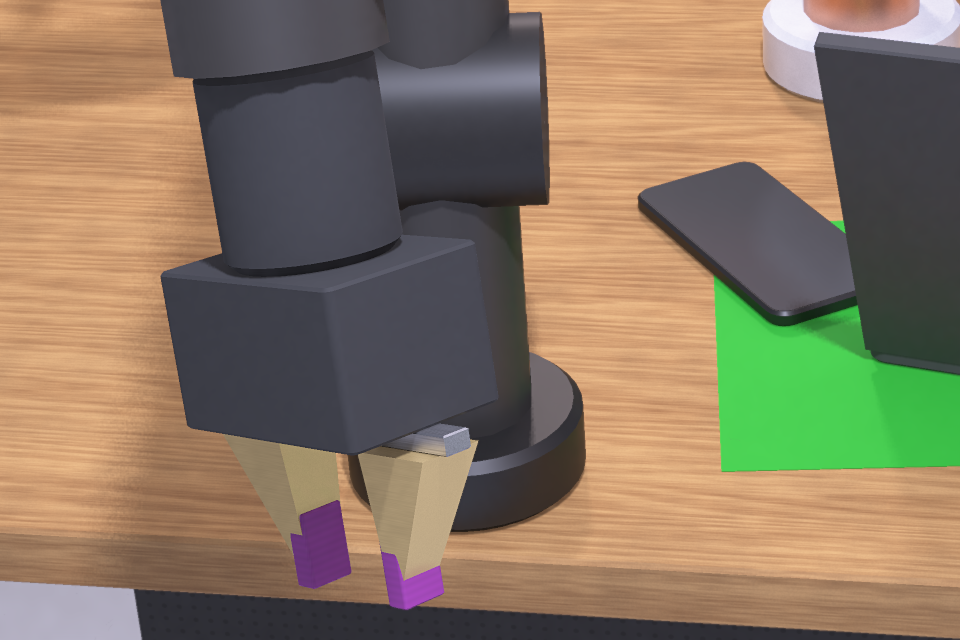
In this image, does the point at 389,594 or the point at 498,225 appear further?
the point at 498,225

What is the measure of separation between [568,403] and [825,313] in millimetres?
172

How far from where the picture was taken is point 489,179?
1.077 meters

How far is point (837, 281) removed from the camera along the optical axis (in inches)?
50.87

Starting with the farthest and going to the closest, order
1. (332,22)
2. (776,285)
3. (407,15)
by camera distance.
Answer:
(776,285) > (407,15) > (332,22)

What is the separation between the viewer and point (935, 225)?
45.23 inches

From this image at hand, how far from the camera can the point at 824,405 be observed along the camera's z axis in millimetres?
1216

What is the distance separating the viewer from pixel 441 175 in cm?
107.6

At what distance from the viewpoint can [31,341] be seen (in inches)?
51.58

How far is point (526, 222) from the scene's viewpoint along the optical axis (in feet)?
4.526

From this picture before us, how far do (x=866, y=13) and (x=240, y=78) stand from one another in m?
0.785

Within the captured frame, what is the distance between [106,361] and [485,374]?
1.851 ft

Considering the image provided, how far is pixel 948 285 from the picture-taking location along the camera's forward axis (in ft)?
3.870

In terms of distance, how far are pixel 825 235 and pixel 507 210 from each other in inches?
10.72

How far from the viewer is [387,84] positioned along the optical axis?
3.501 feet

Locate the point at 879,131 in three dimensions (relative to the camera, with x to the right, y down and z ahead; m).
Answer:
(0.163, -0.077, 1.111)

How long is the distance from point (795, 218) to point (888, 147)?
23.1 cm

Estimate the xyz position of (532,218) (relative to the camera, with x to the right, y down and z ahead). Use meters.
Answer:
(0.027, -0.051, 1.383)

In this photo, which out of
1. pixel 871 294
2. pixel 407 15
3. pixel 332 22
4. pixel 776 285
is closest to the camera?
pixel 332 22

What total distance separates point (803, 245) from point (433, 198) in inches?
11.58

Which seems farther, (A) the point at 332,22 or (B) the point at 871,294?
(B) the point at 871,294

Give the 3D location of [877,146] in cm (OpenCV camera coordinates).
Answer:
(16.3, -7.1, 112.0)

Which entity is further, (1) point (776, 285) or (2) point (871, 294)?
(1) point (776, 285)
